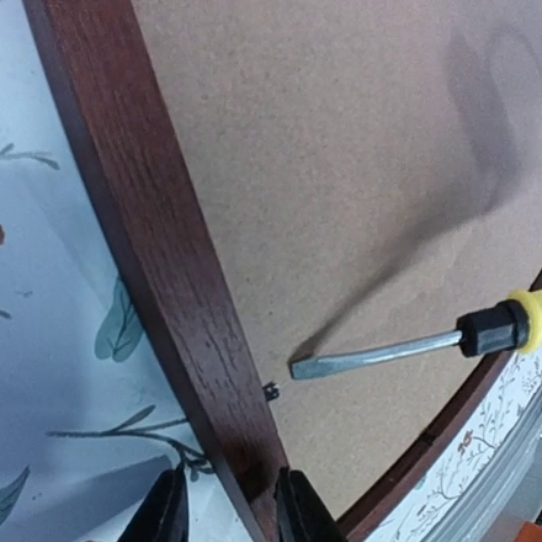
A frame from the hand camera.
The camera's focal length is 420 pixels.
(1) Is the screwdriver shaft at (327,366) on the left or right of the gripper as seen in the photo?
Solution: right
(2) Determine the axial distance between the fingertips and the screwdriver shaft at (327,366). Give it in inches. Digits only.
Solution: 1.0
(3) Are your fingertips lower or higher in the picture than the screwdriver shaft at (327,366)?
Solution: lower
